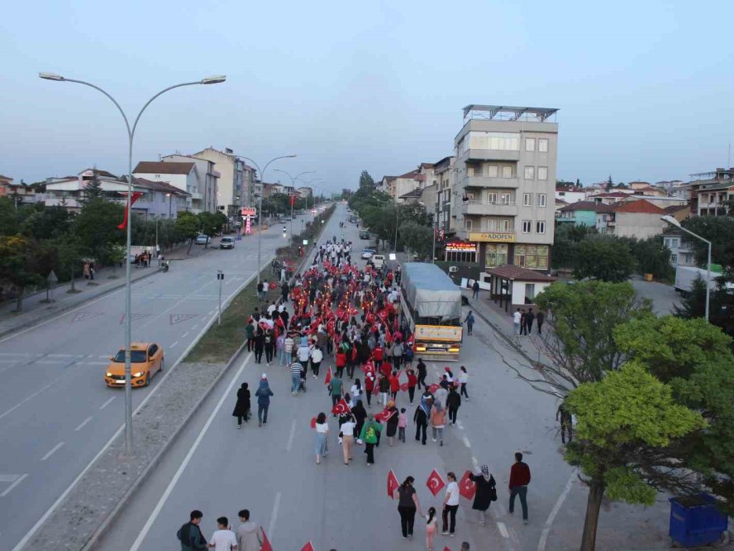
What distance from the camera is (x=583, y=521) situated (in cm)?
1190

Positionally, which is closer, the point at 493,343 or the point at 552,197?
the point at 493,343

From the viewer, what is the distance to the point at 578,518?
39.6 ft

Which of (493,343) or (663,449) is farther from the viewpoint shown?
(493,343)

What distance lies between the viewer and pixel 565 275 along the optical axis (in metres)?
64.0

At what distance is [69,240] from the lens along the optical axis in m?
47.3

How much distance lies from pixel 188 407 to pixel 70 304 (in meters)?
21.3

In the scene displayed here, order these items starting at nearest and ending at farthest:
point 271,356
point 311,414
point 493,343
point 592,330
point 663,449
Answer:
point 663,449 < point 592,330 < point 311,414 < point 271,356 < point 493,343

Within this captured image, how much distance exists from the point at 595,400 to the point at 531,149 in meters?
49.2

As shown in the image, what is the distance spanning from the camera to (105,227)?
4888 cm

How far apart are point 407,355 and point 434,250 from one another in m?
35.9

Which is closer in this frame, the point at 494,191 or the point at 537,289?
the point at 537,289

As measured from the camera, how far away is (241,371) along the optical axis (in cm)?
2318

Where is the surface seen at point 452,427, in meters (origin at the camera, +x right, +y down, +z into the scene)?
(2.20, 3.91, 17.30)

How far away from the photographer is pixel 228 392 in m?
20.3

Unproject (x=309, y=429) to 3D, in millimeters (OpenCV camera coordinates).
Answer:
(-1413, 3799, 16625)

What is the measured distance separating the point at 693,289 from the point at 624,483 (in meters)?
24.0

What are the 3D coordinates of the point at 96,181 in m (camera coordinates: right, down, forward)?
(-28.55, -9.90, 71.64)

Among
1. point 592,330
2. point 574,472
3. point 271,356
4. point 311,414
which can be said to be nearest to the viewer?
point 592,330

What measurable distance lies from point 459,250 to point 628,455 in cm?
4416

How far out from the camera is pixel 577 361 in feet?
44.1

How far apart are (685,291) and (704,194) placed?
115 feet

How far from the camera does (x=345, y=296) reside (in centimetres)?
3503
